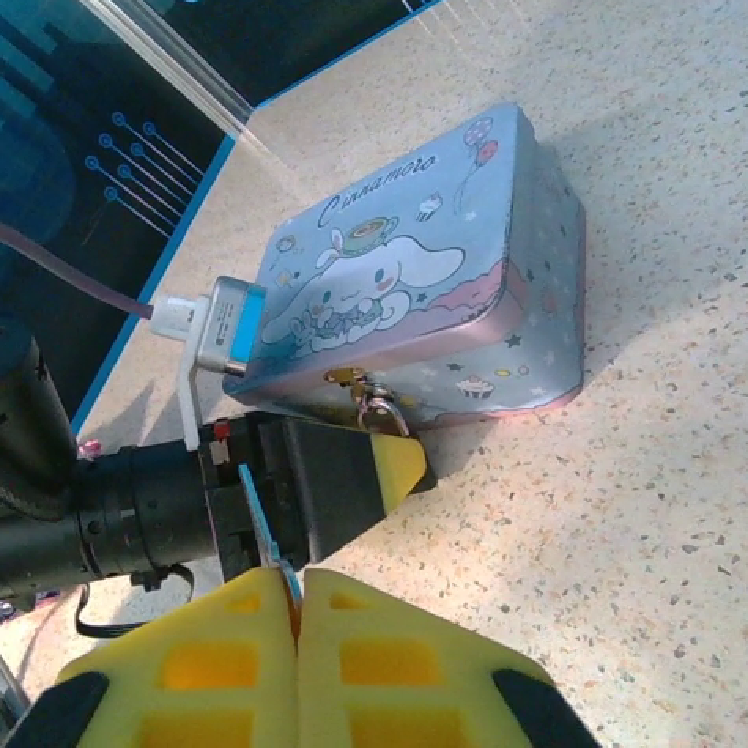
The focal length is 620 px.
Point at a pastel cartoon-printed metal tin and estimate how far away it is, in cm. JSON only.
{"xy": [432, 279], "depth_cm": 25.7}
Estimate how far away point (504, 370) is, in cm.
25.5
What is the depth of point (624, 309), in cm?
27.8
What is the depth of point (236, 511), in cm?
23.9
